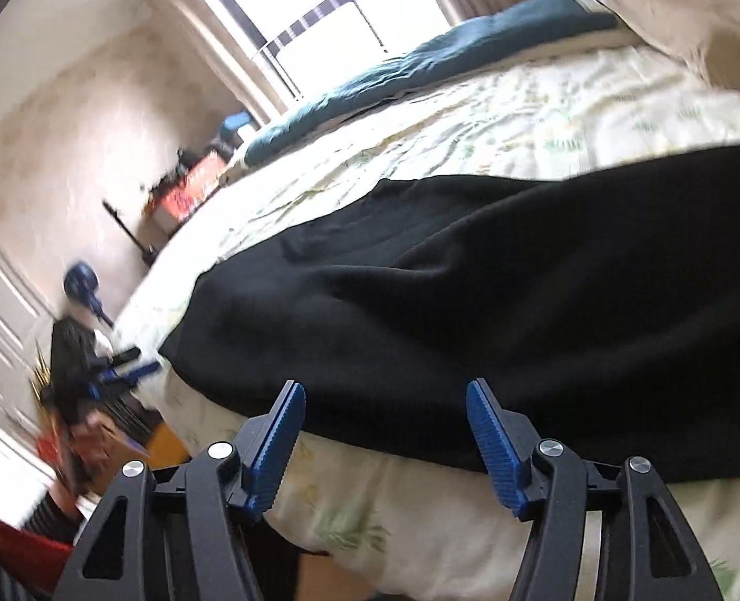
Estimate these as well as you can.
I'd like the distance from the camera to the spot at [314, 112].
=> around 87.9 cm
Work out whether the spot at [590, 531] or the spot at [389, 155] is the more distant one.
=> the spot at [389, 155]
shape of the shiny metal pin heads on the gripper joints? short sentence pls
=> They're round.
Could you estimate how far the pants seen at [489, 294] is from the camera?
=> around 14.9 cm
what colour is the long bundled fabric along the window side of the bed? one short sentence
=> It's a dusty blue.
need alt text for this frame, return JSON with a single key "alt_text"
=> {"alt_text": "Tilted view past two gripper fingers of a black garment laid out on a bed with a leafy patterned sheet, with a window behind."}
